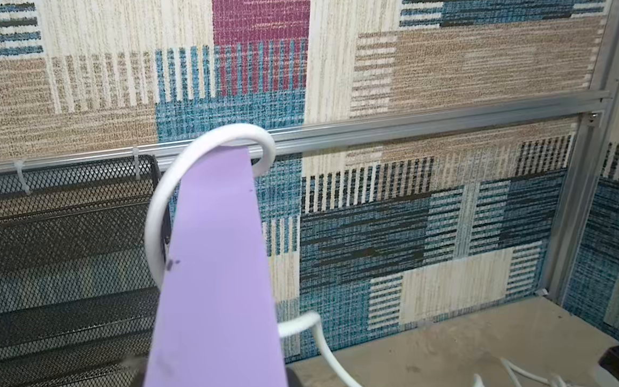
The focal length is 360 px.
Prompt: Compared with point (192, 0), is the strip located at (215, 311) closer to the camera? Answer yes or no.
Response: Yes

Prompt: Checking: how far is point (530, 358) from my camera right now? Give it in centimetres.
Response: 73 centimetres

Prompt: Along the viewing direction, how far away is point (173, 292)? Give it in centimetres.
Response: 10 centimetres

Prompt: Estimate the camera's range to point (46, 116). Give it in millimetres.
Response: 330 millimetres

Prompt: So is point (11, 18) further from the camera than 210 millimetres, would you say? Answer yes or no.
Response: Yes

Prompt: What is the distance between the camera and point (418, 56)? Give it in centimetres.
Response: 59 centimetres

